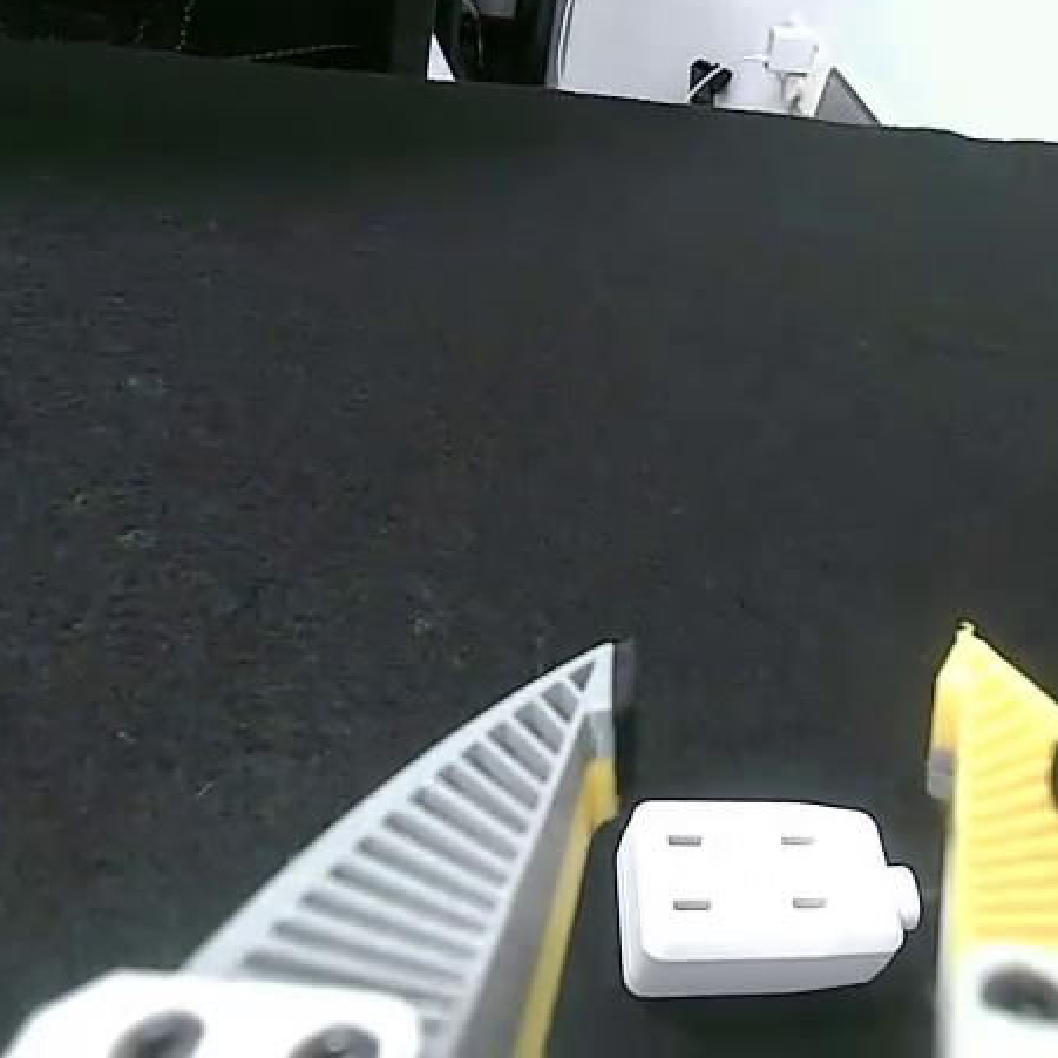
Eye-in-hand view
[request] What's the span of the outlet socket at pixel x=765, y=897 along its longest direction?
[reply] 2.2 inches
